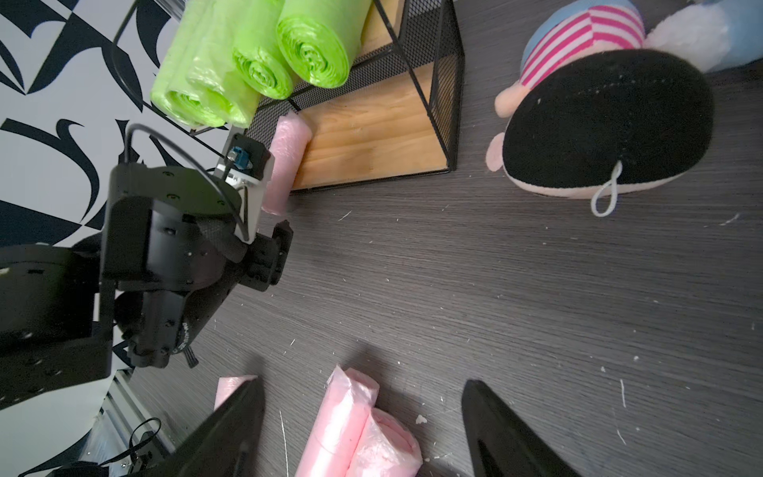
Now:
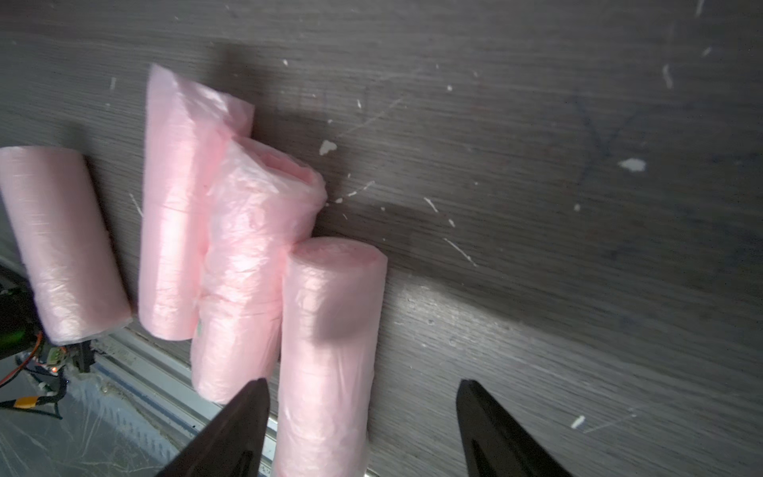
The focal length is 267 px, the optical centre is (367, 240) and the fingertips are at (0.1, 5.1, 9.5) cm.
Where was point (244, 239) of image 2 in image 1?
out of view
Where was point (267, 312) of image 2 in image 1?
out of view
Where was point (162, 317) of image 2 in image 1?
out of view
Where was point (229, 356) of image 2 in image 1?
out of view
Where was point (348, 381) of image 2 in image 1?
out of view
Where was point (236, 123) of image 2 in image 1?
[372, 402]
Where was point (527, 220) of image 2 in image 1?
out of view
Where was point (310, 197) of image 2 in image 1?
[415, 466]
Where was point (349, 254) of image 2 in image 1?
out of view
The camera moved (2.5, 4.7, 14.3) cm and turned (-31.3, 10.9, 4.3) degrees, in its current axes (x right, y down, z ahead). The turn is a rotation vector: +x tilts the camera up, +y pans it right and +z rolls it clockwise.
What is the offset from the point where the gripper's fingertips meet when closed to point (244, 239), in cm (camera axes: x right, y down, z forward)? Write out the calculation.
Same point in image 1: out of view, so can't triangulate
Depth by eye ≈ 12.4 cm
Right of the camera = (x − centre x) × depth / focal length = (244 − 367) × 12.4 / 267 = -5.7 cm
Down from the camera = (y − centre y) × depth / focal length = (239 − 240) × 12.4 / 267 = 0.0 cm
From the fingertips = (right, down, depth) − fingertips = (-5.7, 0.0, 12.4) − (0.1, 5.1, 9.5) = (-5.8, -5.1, 2.9) cm
Would the fingertips close on that exact spot? no
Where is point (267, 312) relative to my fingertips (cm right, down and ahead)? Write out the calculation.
Same point in image 1: out of view, so can't triangulate
Depth by eye ≈ 14.0 cm
Right of the camera ≈ -5.2 cm
Down from the camera ≈ 3.5 cm
From the fingertips = (right, down, depth) − fingertips = (-5.2, 3.5, 14.0) − (0.1, 5.1, 9.5) = (-5.3, -1.6, 4.5) cm
Would the fingertips close on that exact spot? no
